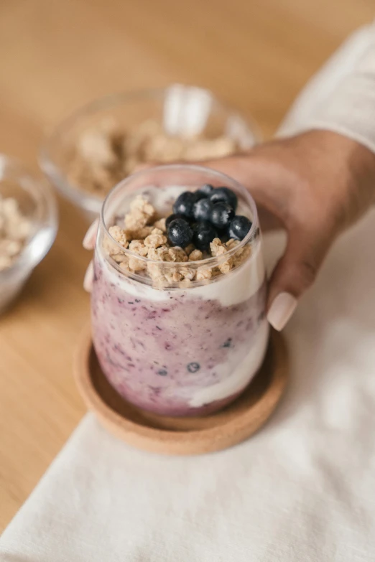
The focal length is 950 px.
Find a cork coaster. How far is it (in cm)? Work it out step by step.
Pixel: (183, 428)
Edges: (88, 408), (275, 406)
Size in the image = √((275 - 88)² + (408 - 406)²) = 187 px
True size ≈ 8.9 cm
Depth = focal length · true size / size in the image = 950 · 8.9 / 187 = 45.2 cm
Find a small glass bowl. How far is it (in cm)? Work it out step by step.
Pixel: (130, 116)
Edges: (39, 157), (227, 105)
Size in the image = √((227 - 39)² + (157 - 105)²) = 195 px
True size ≈ 12.7 cm
Depth = focal length · true size / size in the image = 950 · 12.7 / 195 = 61.9 cm
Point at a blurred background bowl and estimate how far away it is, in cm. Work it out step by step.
Pixel: (139, 138)
Edges: (39, 164), (238, 112)
Size in the image = √((238 - 39)² + (164 - 112)²) = 206 px
True size ≈ 12.9 cm
Depth = focal length · true size / size in the image = 950 · 12.9 / 206 = 59.5 cm
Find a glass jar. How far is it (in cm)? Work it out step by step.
Pixel: (179, 315)
Edges: (167, 166), (188, 414)
Size in the image = √((188 - 167)² + (414 - 166)²) = 249 px
True size ≈ 10.9 cm
Depth = focal length · true size / size in the image = 950 · 10.9 / 249 = 41.6 cm
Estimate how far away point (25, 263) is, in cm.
47.9
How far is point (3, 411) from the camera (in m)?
0.460
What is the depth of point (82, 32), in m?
0.703
